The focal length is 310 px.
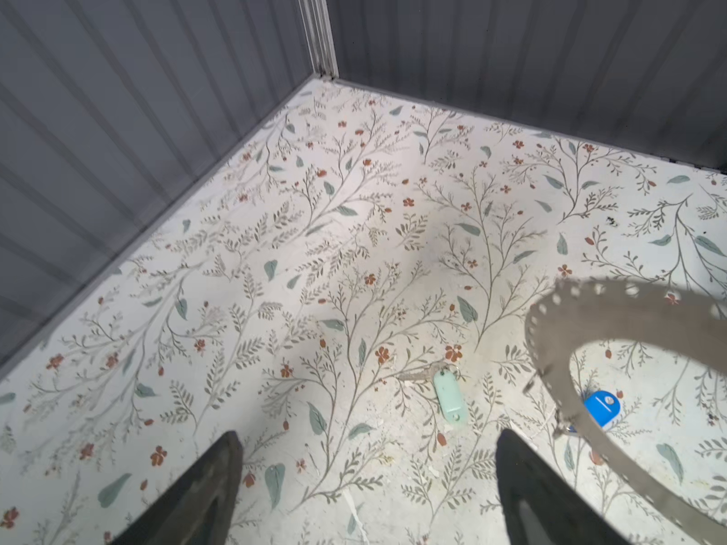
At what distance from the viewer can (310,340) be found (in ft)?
1.149

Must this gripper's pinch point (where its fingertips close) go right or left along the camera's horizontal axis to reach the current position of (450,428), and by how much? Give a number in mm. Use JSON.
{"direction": "right", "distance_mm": 83}

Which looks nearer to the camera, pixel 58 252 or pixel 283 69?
pixel 58 252

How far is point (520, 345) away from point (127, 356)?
449 mm

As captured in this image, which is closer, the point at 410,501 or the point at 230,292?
the point at 410,501

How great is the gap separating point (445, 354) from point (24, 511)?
43.6 cm

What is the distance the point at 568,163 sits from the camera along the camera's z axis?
436 millimetres

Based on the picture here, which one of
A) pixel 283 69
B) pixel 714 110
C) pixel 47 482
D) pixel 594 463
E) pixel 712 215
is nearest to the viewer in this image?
pixel 594 463

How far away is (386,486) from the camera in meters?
0.273

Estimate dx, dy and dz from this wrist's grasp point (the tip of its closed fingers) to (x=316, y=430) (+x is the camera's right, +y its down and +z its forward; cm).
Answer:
(-4.7, 9.5, 20.8)

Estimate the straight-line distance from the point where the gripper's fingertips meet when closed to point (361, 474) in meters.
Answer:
0.222

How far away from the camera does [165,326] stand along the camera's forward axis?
1.252 ft

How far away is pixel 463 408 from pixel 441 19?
55.5 centimetres

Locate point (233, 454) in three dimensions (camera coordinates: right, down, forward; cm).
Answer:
(-3.8, 4.9, 8.9)

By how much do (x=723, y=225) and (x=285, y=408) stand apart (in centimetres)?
54.0

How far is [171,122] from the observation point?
0.470m

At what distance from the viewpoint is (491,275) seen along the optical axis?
363 millimetres

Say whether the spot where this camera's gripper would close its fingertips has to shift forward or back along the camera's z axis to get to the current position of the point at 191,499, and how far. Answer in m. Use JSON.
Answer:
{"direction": "back", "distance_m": 0.025}

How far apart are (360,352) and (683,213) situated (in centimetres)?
42.6

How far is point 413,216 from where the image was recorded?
0.423 metres

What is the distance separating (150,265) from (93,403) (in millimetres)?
171

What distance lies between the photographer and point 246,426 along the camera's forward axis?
312 millimetres

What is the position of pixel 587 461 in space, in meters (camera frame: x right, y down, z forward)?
(0.195, 0.154, 0.264)

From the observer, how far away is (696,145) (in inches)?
17.53

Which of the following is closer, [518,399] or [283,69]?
[518,399]

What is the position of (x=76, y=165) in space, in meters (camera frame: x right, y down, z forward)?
(-0.366, -0.127, 0.394)

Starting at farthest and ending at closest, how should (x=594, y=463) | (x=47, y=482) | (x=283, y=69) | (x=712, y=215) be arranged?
1. (x=283, y=69)
2. (x=712, y=215)
3. (x=47, y=482)
4. (x=594, y=463)
